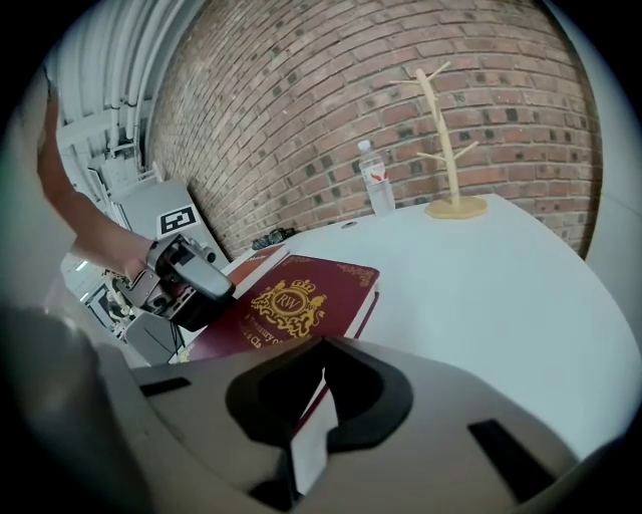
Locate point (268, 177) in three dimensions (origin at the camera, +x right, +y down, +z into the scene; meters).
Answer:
(-0.256, -0.391, 0.621)

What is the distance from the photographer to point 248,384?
46mm

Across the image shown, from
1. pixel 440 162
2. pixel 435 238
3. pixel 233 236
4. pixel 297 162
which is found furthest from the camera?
pixel 233 236

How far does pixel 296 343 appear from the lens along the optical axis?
91 mm

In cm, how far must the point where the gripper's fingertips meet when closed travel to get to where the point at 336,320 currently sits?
3.6

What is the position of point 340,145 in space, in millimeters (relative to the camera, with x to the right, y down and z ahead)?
(56, -394, 435)

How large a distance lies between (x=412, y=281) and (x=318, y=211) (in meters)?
0.517

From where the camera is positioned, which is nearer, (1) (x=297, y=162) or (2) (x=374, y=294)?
(2) (x=374, y=294)

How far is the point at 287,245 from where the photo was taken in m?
0.610

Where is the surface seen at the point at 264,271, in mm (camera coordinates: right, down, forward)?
(-171, 27, 418)

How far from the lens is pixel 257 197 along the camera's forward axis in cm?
71.7

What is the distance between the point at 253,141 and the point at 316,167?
343 mm

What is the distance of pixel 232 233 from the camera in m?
1.008

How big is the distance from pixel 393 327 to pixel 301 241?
479 millimetres

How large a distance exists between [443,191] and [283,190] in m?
0.621

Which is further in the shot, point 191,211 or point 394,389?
point 191,211

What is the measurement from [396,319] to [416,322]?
0.87 inches

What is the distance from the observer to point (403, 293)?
0.591ft

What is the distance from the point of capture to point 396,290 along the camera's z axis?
0.190 meters

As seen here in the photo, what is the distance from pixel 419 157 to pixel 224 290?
0.569 meters

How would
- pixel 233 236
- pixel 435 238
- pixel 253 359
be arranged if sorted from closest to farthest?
pixel 253 359
pixel 435 238
pixel 233 236

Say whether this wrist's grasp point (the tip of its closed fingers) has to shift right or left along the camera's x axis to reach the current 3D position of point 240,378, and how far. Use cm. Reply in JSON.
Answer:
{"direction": "left", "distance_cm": 2.8}

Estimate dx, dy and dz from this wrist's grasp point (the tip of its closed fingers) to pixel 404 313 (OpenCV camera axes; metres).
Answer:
(0.099, 0.005, 0.049)

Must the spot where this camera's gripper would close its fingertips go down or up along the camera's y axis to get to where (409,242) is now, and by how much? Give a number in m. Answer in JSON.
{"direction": "up", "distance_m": 0.092}

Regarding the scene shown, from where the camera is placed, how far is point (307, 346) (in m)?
0.088

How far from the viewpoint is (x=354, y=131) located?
39.1 centimetres

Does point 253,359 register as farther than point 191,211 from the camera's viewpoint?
No
